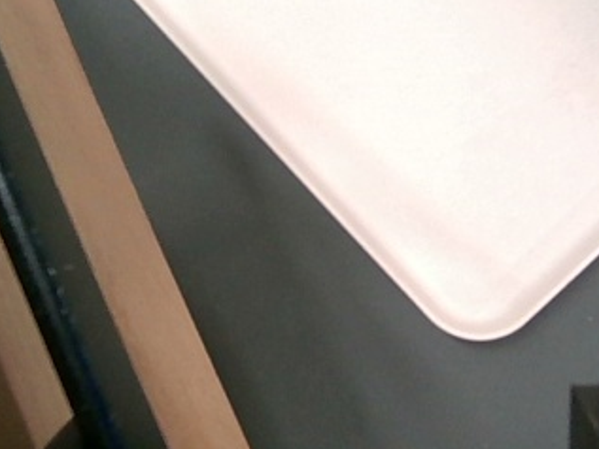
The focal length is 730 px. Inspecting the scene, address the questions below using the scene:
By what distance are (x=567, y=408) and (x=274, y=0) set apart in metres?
0.27

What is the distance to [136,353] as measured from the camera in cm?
19.7

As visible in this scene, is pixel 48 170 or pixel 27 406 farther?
pixel 27 406

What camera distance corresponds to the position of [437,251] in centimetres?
38.6

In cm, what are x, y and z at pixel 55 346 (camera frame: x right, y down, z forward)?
(-3.9, 2.0, 12.7)

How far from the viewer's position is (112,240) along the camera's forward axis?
219mm

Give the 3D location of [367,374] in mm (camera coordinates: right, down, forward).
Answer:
(38, 81, 405)

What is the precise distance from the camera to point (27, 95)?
21.9cm

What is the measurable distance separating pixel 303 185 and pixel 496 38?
132 millimetres

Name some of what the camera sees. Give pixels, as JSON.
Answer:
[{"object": "thin black wire handle", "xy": [29, 242]}]

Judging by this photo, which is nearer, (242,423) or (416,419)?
(416,419)

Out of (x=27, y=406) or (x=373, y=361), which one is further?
(x=373, y=361)

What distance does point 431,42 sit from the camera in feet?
1.24

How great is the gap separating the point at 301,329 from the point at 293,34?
0.534 ft

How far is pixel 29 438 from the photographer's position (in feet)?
0.55

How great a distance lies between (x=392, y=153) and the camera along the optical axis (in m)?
0.39

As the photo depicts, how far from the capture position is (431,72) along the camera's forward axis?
37.8 centimetres

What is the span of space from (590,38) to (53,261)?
1.021ft
